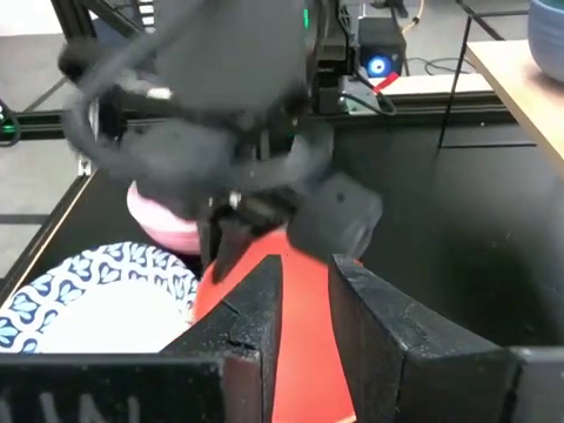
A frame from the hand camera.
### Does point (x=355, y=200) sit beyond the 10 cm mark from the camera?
yep

